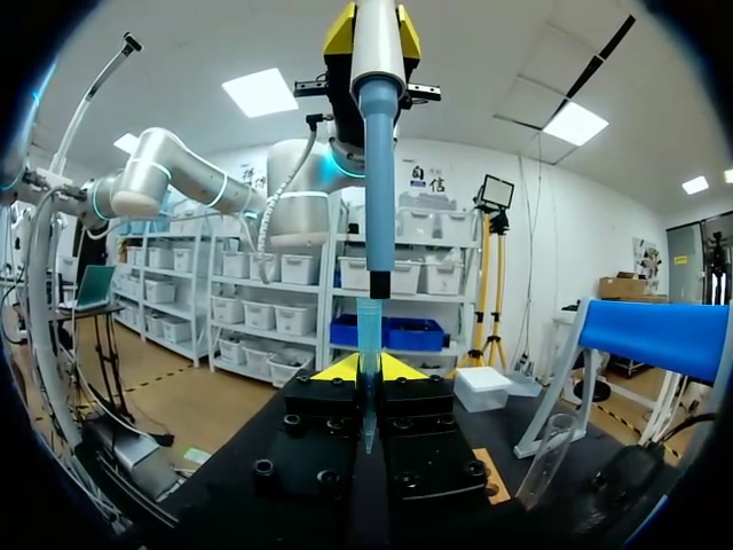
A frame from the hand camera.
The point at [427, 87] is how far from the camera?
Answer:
18 centimeters.
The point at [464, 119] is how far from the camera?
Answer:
193 centimeters.
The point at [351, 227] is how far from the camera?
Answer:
211 centimeters.
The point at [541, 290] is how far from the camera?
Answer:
219 centimeters.
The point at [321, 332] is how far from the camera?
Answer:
180 centimeters.
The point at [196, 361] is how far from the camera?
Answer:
185 centimeters.
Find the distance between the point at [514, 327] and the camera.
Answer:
217 centimeters.
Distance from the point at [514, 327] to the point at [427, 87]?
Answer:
259 centimeters.
